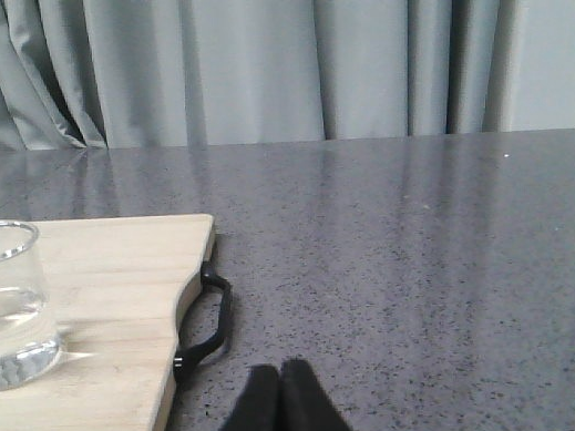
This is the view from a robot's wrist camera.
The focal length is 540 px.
From the wrist camera view, how far is the black handle at (x=209, y=321) from the fingertips? In m, please.
0.203 m.
